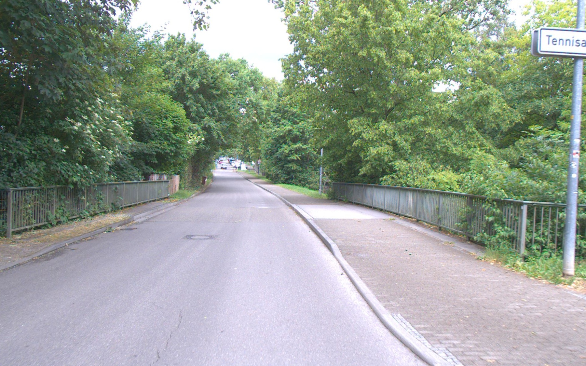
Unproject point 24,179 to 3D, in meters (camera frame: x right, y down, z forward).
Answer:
(-5.76, -0.07, 11.26)

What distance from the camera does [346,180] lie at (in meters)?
29.5

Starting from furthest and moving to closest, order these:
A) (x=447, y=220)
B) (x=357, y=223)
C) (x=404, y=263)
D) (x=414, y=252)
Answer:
(x=357, y=223) > (x=447, y=220) > (x=414, y=252) > (x=404, y=263)

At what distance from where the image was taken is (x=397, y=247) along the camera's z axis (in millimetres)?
10418

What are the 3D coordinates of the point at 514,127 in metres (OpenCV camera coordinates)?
(12.68, -3.02, 30.03)

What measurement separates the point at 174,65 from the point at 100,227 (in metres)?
25.9

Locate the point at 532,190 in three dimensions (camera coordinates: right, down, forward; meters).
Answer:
(4.17, 0.12, 9.18)

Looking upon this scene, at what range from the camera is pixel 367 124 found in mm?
22971

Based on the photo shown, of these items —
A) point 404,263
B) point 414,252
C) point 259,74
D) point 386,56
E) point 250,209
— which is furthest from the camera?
point 259,74

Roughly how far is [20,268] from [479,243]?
878 centimetres

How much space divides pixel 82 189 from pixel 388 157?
12204 millimetres

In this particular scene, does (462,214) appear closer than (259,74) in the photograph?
Yes

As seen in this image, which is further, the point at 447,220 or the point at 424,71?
the point at 424,71

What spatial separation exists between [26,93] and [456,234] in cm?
1030

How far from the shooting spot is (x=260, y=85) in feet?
249

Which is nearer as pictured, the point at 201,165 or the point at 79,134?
the point at 79,134

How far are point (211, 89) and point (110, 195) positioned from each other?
24164 millimetres

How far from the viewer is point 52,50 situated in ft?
32.5

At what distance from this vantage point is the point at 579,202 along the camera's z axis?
9.69 meters

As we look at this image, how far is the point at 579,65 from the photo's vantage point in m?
35.3

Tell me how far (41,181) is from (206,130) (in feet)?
88.9

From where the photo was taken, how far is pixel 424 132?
23101mm

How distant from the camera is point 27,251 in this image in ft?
32.2
